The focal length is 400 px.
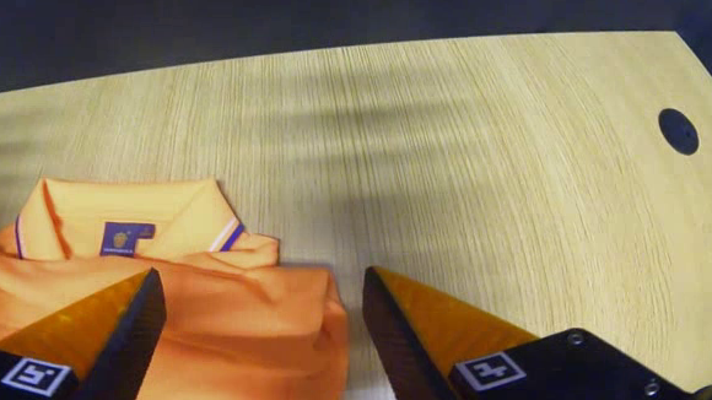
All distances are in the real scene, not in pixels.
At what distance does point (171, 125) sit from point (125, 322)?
0.222m

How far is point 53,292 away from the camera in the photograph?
0.202 m

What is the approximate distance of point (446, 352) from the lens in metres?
0.103

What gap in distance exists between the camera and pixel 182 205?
0.238 m

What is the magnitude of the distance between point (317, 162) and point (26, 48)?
292 mm

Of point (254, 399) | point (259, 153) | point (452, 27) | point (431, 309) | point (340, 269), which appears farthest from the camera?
point (452, 27)

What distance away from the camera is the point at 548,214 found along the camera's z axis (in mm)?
248

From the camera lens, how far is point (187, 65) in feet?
1.022

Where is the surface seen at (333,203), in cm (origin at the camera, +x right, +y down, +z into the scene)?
(-1.4, 0.2, 25.3)

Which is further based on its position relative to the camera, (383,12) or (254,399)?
(383,12)

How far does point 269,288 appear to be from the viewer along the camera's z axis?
0.710 ft

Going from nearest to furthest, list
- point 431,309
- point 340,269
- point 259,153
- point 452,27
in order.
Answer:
point 431,309 → point 340,269 → point 259,153 → point 452,27

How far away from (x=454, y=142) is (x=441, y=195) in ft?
0.159

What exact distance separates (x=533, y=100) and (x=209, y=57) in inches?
11.11

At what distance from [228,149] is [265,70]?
92 mm

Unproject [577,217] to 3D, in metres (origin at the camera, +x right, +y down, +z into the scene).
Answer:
(0.157, 0.023, 0.246)

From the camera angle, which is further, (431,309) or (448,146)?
(448,146)

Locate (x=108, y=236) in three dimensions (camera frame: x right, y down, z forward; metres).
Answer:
(-0.164, 0.036, 0.232)

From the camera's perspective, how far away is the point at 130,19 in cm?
23.8

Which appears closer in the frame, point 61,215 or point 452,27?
point 61,215

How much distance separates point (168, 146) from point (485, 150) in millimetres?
235

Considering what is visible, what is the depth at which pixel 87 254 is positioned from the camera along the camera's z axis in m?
0.226

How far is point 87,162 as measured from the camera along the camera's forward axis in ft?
0.854
